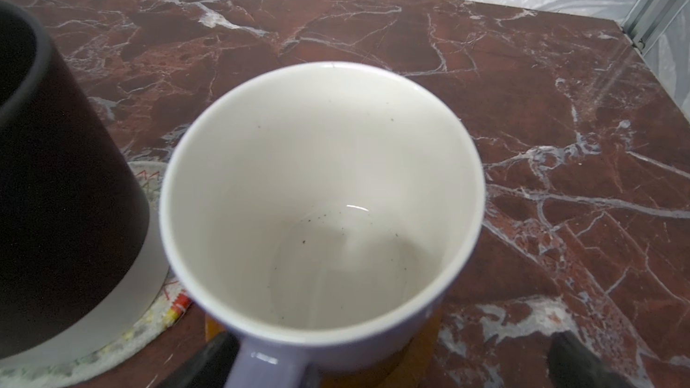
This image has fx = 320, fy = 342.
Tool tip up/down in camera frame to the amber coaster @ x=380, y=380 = Down.
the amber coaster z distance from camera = 132 mm.
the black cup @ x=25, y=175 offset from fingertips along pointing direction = 7 mm.
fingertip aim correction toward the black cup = Left by 87 mm / up by 51 mm.
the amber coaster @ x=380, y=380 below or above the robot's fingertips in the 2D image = Below.
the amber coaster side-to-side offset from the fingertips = Left by 2 mm.
